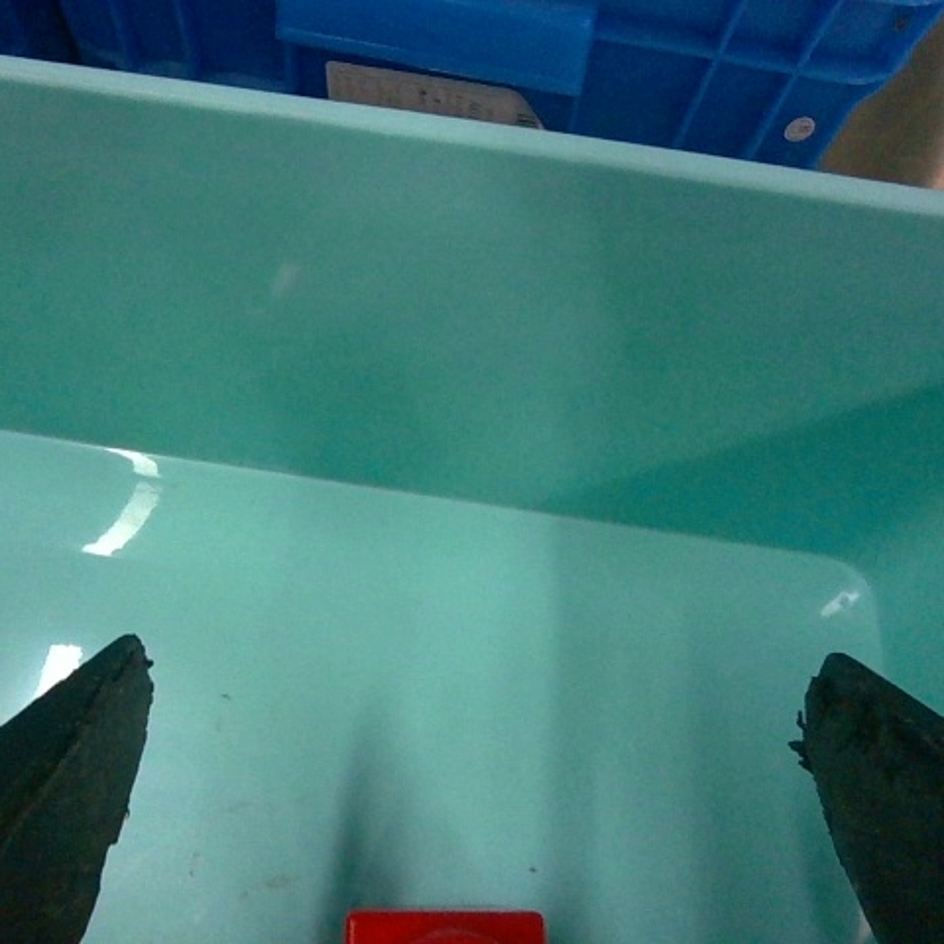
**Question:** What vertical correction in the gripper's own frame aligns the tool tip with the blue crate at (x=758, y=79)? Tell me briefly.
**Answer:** The gripper should go 5.9 centimetres up.

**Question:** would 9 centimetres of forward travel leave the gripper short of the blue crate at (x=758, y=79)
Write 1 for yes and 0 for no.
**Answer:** 1

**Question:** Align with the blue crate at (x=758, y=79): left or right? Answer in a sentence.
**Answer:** Measured against the claw, the blue crate at (x=758, y=79) lies right.

